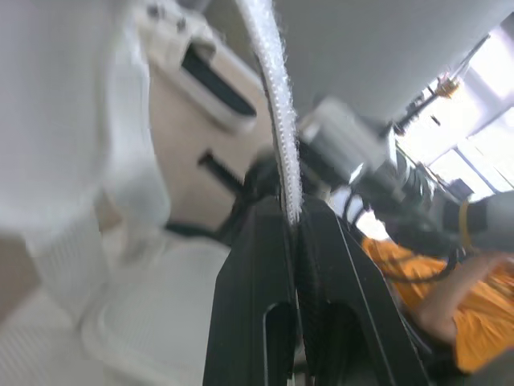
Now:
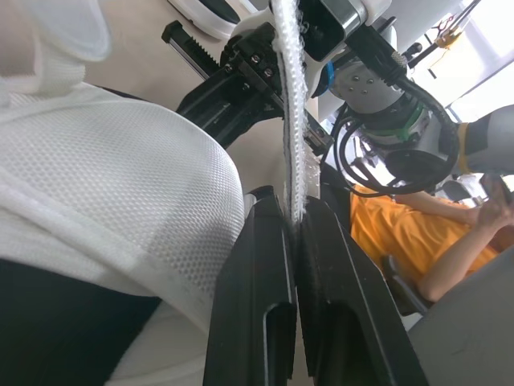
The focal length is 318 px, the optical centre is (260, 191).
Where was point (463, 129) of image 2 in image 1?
[463, 210]
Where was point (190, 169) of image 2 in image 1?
hidden
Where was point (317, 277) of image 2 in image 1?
on the gripper
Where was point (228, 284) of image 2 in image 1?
on the gripper
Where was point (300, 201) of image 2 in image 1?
on the gripper
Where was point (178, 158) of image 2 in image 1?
hidden
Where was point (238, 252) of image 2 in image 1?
on the gripper
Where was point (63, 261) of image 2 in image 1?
out of view
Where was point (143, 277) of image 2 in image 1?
out of view
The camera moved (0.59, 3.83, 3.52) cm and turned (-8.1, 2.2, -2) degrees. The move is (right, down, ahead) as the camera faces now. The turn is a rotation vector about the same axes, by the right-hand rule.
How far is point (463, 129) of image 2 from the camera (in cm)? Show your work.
Same point in image 1: (463, 210)
Lens distortion: small
Corrected for the turn = (463, 210) rotated by (8.1, -2.2, 2) degrees = (446, 172)
Parallax in y = 172 - 129 = 43 px
Pixels from centre = 172 - 191 = -19 px
Depth = (focal length * move down - pixels from centre * move ahead) / parallax = (318 * 3.83 - (-19) * 3.52) / 43 = (1217.94 - (-66.88)) / 43 = 1284.82 / 43 = 29.9 cm
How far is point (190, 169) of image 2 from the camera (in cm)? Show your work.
Same point in image 1: hidden, so can't triangulate
Depth ≈ 10.9 cm
